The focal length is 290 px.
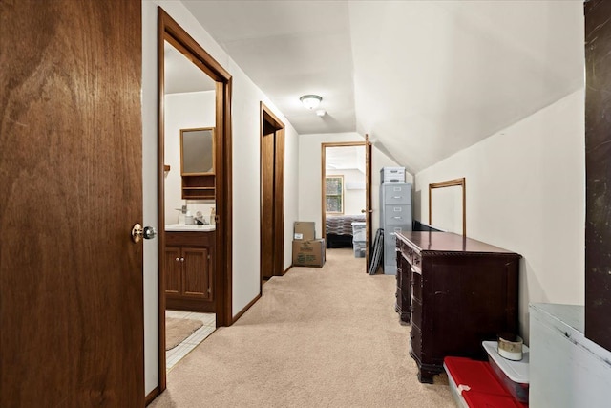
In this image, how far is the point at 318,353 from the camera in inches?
80.6

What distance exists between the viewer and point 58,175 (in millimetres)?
850

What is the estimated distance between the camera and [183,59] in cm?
265

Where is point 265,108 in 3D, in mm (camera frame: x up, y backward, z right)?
(1161, -3521, -482)

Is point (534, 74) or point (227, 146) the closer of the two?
point (534, 74)

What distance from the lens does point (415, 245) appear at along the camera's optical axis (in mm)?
2012

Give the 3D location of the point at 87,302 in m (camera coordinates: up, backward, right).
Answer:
(-0.32, -0.93, -0.70)

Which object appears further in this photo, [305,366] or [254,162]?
[254,162]

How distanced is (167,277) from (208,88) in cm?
210

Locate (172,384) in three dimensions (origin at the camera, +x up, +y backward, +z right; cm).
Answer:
(-106, -170, -78)

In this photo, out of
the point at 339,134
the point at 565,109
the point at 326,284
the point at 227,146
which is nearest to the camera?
the point at 565,109

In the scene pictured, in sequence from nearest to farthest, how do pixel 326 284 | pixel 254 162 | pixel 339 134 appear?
pixel 254 162
pixel 326 284
pixel 339 134

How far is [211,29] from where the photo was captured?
2.16m

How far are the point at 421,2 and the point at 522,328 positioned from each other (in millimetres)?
1839

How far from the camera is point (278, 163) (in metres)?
4.27

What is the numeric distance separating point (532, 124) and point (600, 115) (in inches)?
45.5

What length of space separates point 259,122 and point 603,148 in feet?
10.1

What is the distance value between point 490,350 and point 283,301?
79.4 inches

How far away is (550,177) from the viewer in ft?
4.63

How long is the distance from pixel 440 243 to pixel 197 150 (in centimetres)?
273

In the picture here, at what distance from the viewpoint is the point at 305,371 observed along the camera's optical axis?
183cm

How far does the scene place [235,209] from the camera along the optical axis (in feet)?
8.75

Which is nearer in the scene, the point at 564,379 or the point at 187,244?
the point at 564,379
